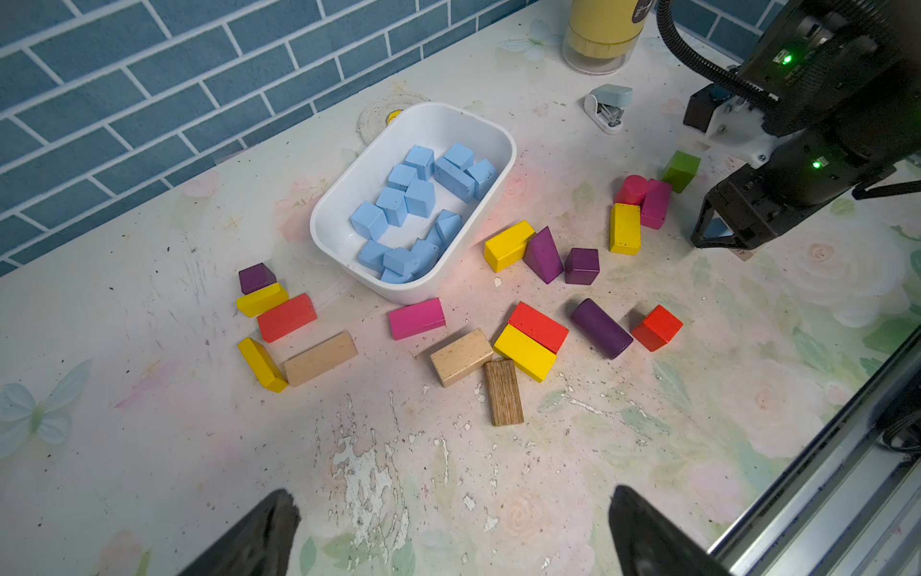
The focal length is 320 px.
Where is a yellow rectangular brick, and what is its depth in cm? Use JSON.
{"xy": [516, 346], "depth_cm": 33.8}
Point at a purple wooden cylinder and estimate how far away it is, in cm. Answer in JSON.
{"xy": [609, 337], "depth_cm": 32.4}
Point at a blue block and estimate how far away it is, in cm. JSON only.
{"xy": [369, 221], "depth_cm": 39.0}
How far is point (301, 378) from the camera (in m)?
0.344
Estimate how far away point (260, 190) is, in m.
0.461
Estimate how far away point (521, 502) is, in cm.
29.8
